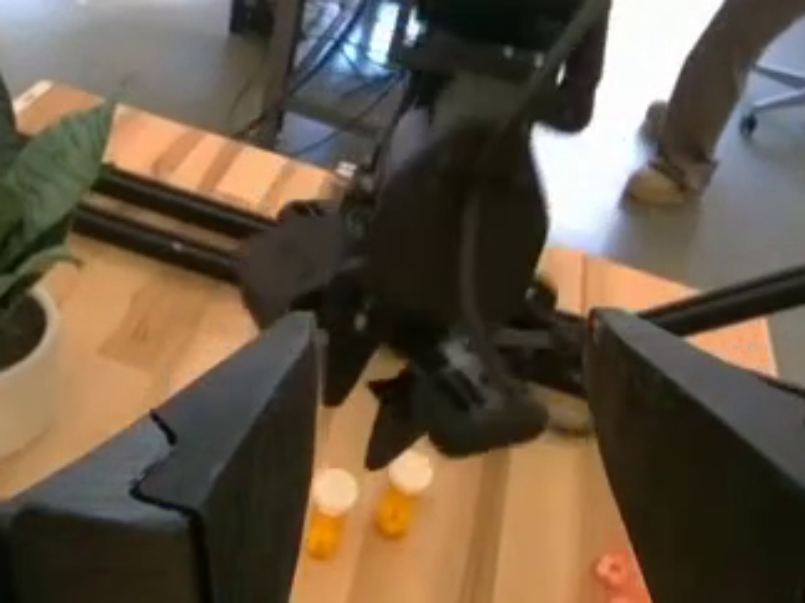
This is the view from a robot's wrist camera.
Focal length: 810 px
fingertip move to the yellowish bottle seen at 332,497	Left by 3.7 cm, down by 26.1 cm and forward by 28.5 cm
